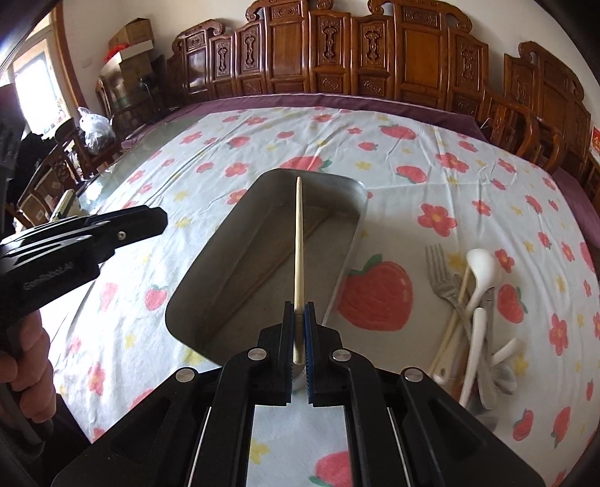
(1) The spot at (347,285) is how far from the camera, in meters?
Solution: About 0.218 meters
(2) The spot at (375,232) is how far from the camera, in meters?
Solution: About 0.254 meters
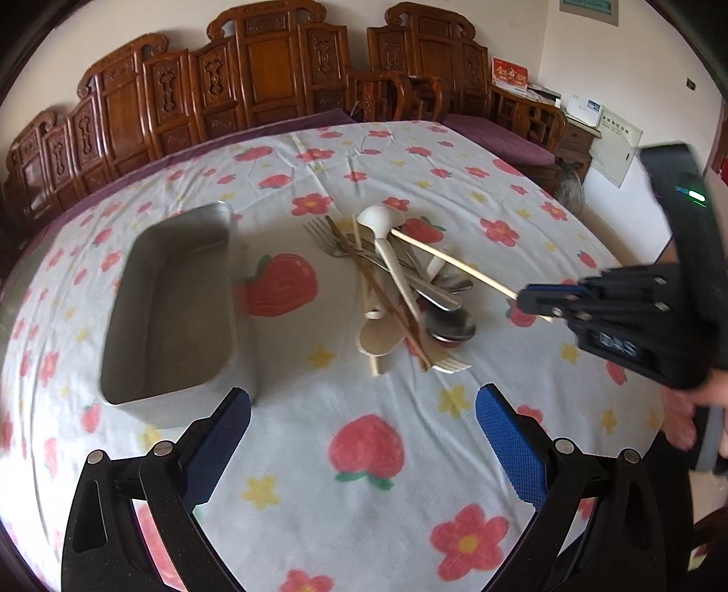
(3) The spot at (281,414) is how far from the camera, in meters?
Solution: About 0.182 meters
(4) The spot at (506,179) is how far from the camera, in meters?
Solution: About 0.425 meters
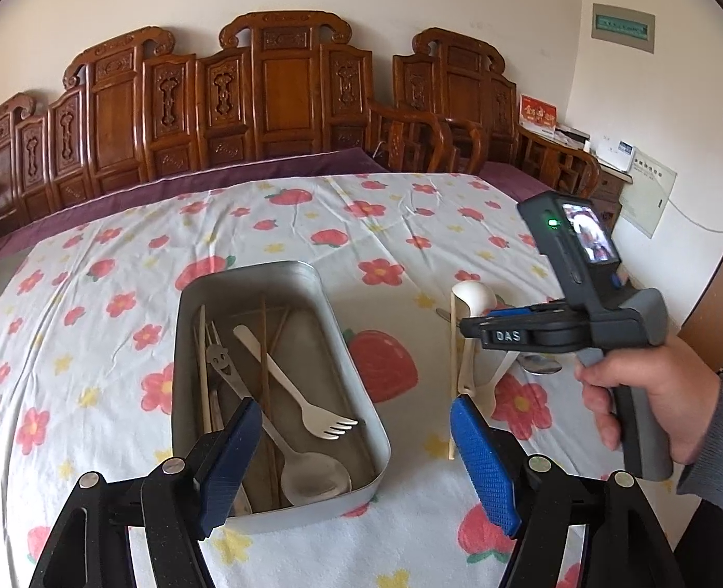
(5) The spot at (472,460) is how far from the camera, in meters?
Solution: About 0.091 meters
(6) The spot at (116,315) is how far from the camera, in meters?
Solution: About 0.288 meters
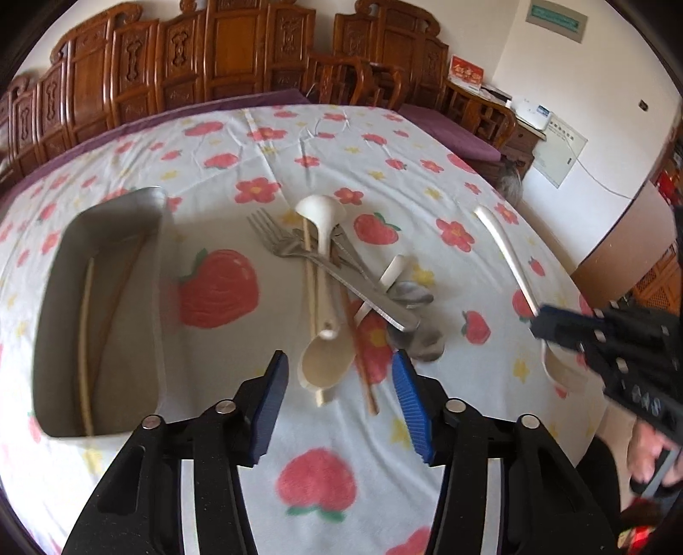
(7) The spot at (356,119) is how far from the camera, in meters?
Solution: About 0.488 meters
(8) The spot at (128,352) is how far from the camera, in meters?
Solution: About 0.150 meters
